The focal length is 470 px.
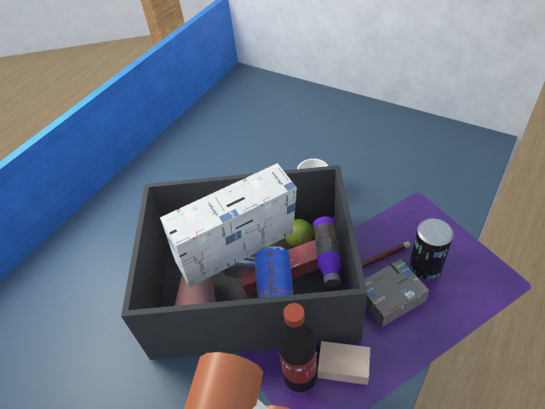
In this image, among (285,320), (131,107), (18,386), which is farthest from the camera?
(131,107)

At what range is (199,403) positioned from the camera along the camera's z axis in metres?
0.488

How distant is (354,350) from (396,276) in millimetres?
174

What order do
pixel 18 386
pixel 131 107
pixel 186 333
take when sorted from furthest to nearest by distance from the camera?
pixel 131 107
pixel 18 386
pixel 186 333

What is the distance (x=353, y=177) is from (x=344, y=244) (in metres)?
0.291

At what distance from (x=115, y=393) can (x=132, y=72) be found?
0.745m

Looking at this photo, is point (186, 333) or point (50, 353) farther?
point (50, 353)

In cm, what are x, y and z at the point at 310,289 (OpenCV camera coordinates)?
(7.8, 17.3, 95.9)

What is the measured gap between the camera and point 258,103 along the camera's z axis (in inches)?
55.10

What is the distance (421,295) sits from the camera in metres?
0.887

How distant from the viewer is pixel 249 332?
831 millimetres

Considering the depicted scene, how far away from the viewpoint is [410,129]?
4.149 feet

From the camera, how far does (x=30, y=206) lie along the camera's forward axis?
104.8cm

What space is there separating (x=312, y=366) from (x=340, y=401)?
9.7 cm

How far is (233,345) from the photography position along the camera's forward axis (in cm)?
86.5

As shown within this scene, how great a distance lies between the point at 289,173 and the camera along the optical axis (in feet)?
3.116

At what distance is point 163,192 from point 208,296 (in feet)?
0.776

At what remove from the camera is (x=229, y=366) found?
508mm

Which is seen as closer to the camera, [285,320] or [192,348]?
[285,320]

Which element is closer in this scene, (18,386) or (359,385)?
(359,385)

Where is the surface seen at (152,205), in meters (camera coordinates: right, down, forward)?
(-0.246, 0.003, 0.973)

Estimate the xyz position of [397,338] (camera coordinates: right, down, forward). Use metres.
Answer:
(0.234, 0.251, 0.877)

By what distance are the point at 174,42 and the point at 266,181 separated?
2.186 feet
